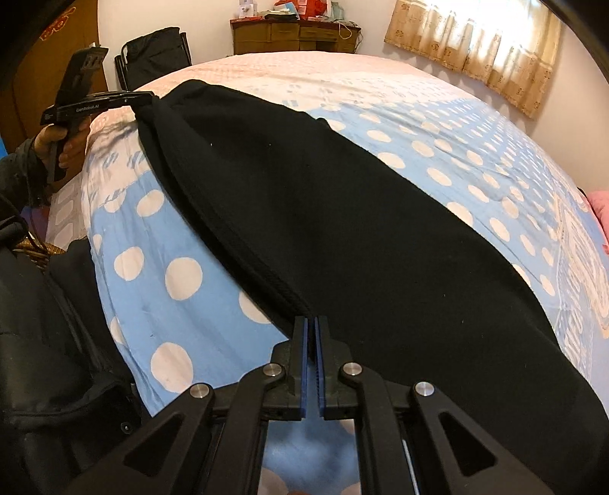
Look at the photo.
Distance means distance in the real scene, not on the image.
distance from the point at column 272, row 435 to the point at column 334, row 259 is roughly 4 in
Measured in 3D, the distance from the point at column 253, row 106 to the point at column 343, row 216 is 7 in.
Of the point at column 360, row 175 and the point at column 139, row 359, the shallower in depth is the point at column 139, row 359.
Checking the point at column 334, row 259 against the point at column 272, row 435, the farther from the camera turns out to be the point at column 334, row 259.
